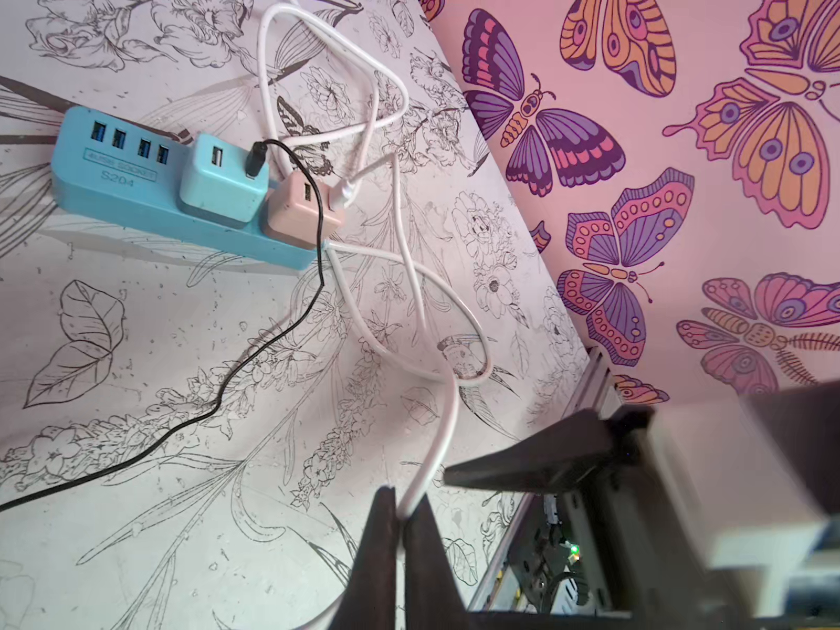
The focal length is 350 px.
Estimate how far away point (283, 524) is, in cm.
23.3
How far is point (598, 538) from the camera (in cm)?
17.6
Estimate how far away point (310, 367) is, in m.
0.276
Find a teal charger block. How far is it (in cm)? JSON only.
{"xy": [221, 191], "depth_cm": 19.7}
